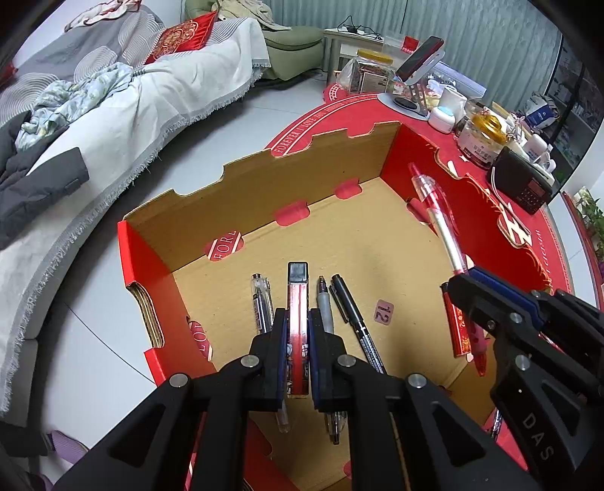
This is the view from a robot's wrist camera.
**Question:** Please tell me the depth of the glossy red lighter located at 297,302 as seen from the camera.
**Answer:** Roughly 109 mm

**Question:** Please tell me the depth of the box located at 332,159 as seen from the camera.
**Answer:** Roughly 208 mm

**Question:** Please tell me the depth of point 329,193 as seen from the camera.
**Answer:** Roughly 251 mm

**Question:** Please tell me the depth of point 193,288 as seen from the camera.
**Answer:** Roughly 196 mm

